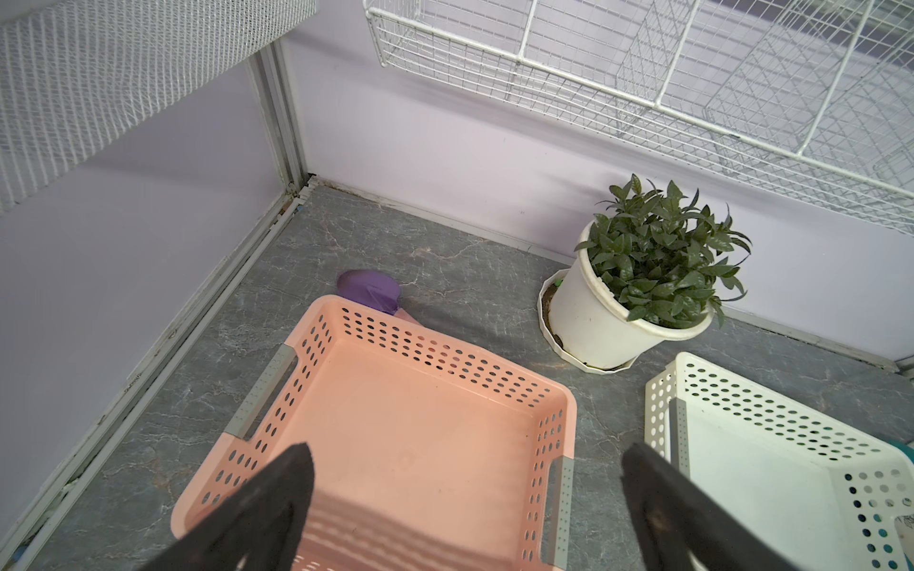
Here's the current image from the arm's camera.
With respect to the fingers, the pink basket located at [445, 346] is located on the left.
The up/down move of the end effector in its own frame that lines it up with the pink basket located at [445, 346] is 13.6 cm down.
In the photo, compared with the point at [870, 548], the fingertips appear higher.
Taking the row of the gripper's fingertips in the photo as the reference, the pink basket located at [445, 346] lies above it.
